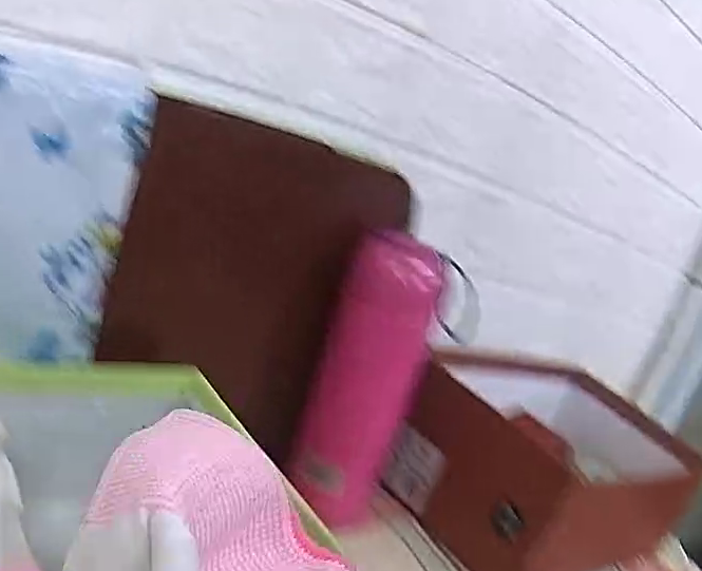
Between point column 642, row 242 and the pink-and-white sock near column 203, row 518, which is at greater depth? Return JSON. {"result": "point column 642, row 242"}
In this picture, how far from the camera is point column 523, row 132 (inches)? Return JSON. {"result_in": 23.8}
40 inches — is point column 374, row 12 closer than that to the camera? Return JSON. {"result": true}
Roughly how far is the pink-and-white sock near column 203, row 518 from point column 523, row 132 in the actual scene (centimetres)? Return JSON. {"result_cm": 51.3}
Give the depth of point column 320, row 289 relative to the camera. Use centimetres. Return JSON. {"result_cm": 51.2}
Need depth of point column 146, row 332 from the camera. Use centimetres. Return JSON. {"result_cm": 44.3}
